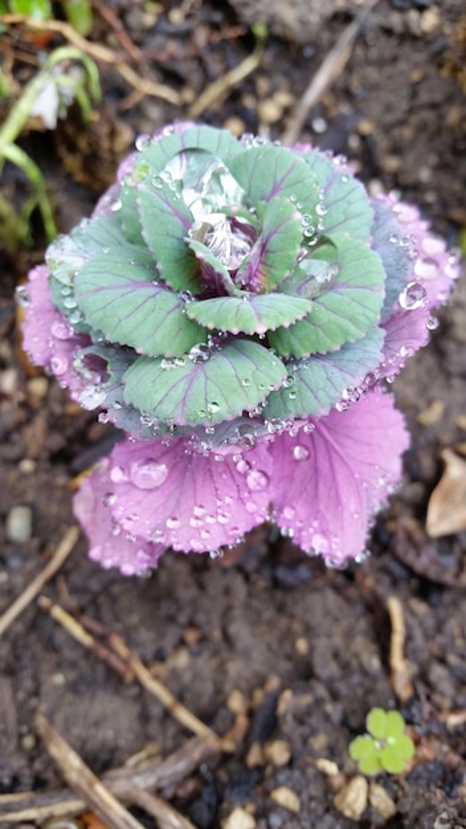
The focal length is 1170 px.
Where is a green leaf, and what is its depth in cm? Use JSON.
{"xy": [204, 384], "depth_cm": 33.0}
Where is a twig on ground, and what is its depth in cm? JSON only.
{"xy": [127, 666], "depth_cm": 44.7}
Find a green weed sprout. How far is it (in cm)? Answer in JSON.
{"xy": [383, 744], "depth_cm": 40.9}
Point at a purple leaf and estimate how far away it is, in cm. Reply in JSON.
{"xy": [338, 476], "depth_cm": 38.2}
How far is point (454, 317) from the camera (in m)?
0.506
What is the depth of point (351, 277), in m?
0.346
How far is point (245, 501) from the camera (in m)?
0.364
